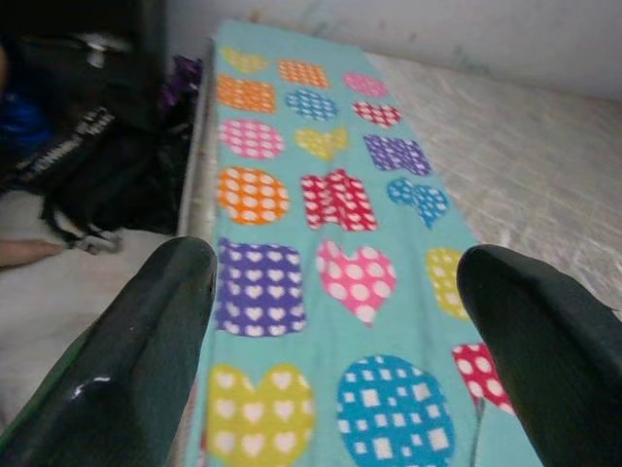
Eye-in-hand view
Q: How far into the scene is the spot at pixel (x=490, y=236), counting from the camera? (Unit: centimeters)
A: 49.1 centimeters
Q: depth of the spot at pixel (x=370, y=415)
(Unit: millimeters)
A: 284 millimeters
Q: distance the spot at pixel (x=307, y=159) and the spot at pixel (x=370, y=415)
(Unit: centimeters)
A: 32.1 centimeters
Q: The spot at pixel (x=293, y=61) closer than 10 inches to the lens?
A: nope
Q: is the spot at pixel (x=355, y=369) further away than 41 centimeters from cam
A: nope
